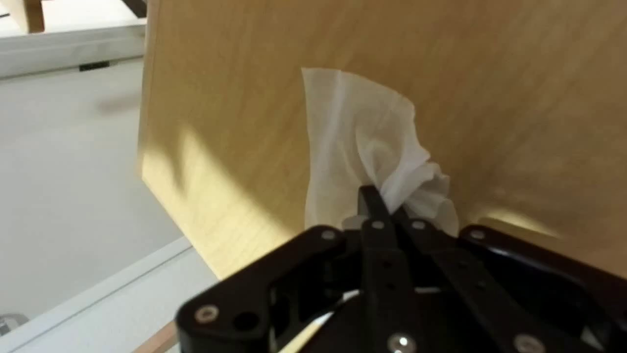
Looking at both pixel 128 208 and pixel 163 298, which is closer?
pixel 163 298

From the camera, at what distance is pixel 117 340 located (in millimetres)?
866

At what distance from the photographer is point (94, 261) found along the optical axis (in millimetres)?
1069

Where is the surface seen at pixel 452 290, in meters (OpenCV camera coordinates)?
(0.034, 0.028, 0.090)

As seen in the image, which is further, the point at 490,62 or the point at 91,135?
the point at 91,135

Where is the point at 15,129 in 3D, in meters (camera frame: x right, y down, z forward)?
(-1.002, -0.162, 1.204)

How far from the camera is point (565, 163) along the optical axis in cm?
12.5

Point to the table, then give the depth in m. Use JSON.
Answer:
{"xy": [229, 88], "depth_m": 0.228}

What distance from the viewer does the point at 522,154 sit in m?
0.133

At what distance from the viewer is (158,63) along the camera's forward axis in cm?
27.2

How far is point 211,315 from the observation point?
0.085 m

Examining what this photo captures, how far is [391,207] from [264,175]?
0.116 m

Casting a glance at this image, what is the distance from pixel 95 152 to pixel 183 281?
0.652m

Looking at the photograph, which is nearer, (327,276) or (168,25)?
(327,276)

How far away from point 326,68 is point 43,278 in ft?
3.832

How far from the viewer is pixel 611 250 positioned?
12.6cm

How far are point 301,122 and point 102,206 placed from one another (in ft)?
3.986

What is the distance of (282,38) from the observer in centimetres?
18.4
